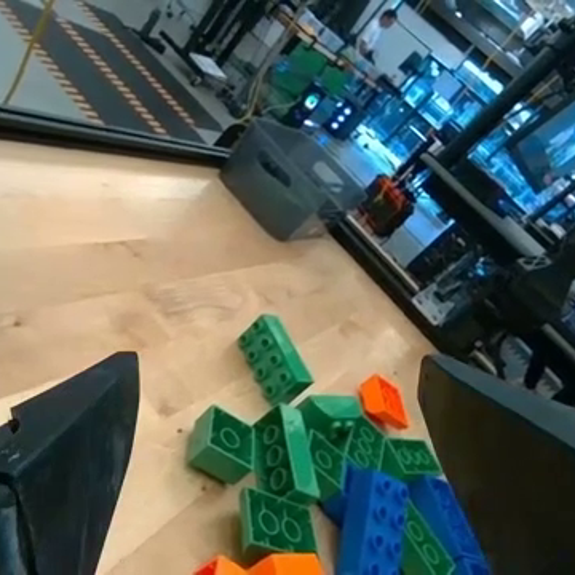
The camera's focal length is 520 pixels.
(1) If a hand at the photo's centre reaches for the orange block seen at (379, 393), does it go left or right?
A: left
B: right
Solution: B
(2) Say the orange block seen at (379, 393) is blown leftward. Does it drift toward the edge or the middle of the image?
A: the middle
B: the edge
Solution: A
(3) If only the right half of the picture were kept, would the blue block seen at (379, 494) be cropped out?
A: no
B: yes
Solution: A
